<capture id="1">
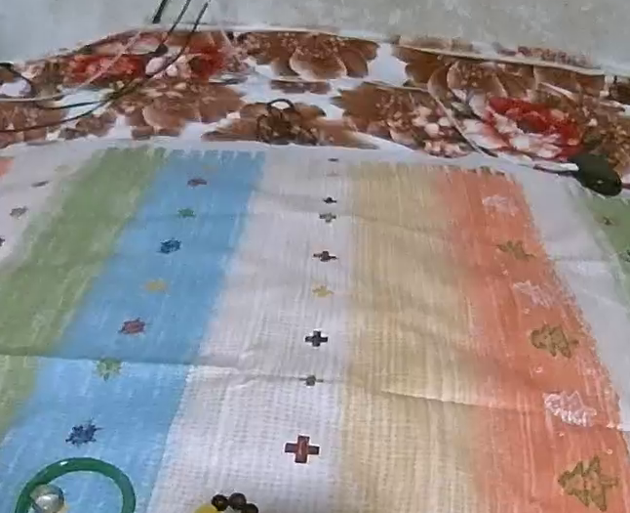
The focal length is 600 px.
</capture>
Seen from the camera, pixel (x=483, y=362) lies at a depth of 426 millimetres.
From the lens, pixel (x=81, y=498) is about 308 millimetres away.
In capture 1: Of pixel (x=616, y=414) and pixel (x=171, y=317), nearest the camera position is pixel (x=616, y=414).
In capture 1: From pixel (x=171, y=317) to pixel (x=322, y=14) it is 701 millimetres.
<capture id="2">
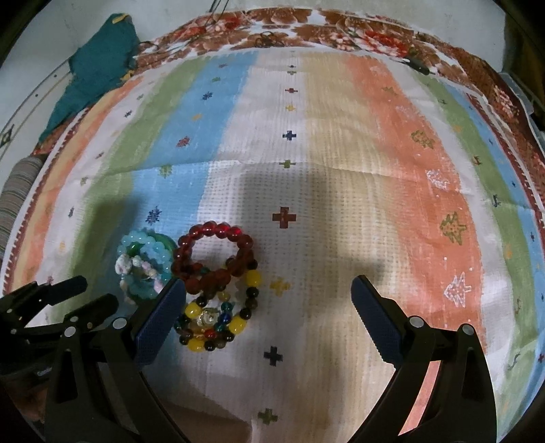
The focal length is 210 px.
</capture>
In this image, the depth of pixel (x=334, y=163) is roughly 206 millimetres.
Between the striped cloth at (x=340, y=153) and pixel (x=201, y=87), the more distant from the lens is pixel (x=201, y=87).
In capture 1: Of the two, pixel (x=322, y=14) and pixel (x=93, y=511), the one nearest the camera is pixel (x=93, y=511).
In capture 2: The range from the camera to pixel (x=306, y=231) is 174 millimetres.
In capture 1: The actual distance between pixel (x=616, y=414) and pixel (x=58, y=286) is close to 464 millimetres.
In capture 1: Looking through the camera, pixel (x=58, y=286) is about 489 millimetres away.
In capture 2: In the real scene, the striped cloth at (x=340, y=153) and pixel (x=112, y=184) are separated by 301 millimetres, point to point.
